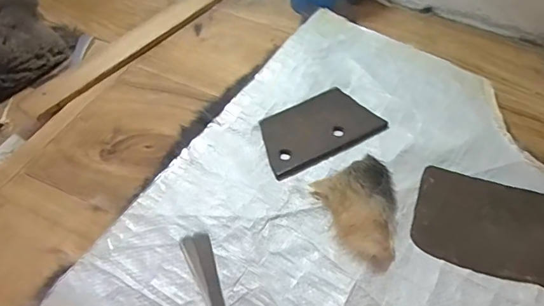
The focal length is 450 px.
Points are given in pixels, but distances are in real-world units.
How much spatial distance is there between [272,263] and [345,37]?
0.402 metres

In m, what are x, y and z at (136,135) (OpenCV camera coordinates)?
(-0.181, -0.023, 0.605)

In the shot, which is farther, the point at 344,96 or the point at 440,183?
the point at 344,96

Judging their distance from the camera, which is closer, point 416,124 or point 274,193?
point 274,193

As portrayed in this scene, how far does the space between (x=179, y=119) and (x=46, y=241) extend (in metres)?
0.225

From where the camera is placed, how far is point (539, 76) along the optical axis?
2.256 ft

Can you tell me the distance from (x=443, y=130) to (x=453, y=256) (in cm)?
18.5

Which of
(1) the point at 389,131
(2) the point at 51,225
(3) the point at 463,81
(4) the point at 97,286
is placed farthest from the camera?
(3) the point at 463,81

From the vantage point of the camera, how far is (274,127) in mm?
605

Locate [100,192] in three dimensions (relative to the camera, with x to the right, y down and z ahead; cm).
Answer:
(-20.9, 4.8, 55.0)

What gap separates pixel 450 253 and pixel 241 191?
0.244 m

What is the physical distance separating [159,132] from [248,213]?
18.1 centimetres

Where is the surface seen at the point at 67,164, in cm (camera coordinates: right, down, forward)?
(-26.1, 1.5, 57.5)

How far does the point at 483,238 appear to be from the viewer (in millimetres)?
510

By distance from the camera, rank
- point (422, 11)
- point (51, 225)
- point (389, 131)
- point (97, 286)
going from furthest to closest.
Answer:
point (422, 11)
point (389, 131)
point (51, 225)
point (97, 286)

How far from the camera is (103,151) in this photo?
22.99 inches

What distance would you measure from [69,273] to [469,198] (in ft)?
1.511

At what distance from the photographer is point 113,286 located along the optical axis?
0.459 m

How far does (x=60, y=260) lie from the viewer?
0.484 m

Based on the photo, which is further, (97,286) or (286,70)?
(286,70)

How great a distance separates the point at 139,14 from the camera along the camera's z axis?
0.840 m

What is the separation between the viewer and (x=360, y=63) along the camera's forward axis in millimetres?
688

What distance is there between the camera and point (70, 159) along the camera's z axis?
22.81 inches
